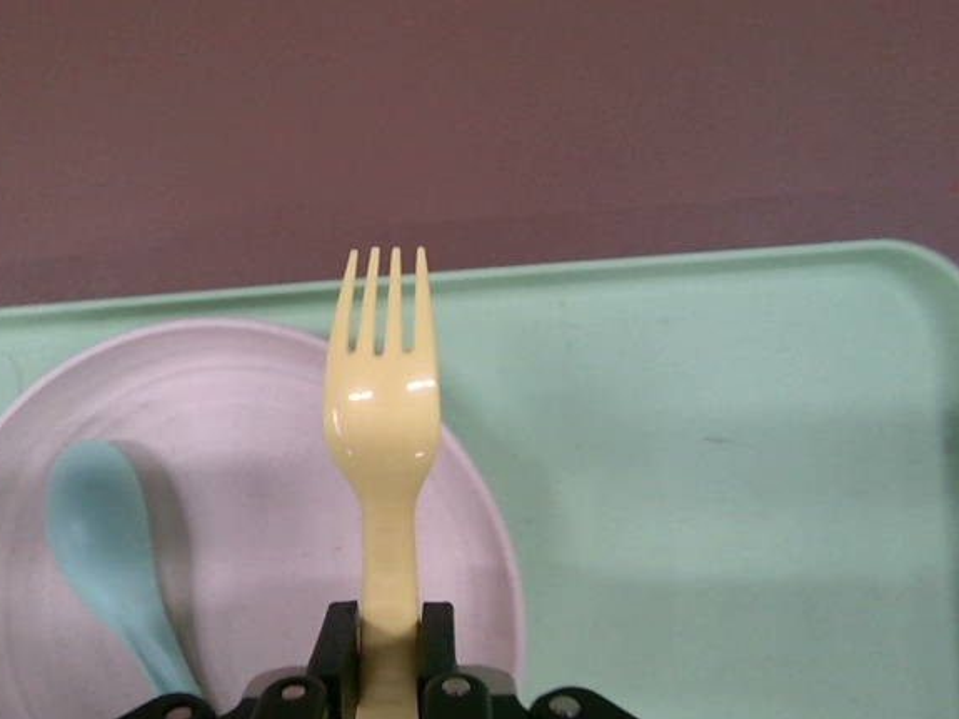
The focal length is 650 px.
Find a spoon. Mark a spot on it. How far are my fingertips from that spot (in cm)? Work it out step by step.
Where the fingertips would meet: pixel (390, 638), depth ≈ 16.4 cm
Spoon: pixel (97, 509), depth ≈ 21.0 cm
Ahead = object depth − fingertip depth = 21.0 − 16.4 = 4.6 cm
Right of the fingertips ≈ -9.9 cm
Down from the fingertips ≈ -2.5 cm
Distance = √(ahead² + right² + down²) = √(4.6² + (-9.9)² + (-2.5)²) = 11.2 cm
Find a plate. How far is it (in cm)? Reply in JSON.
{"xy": [212, 401], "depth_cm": 22.4}
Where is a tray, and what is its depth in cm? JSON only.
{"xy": [712, 441], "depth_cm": 21.6}
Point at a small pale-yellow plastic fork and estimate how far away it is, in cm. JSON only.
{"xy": [382, 396], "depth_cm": 15.6}
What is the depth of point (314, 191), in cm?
22.9
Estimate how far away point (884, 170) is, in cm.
21.5
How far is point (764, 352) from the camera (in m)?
0.215
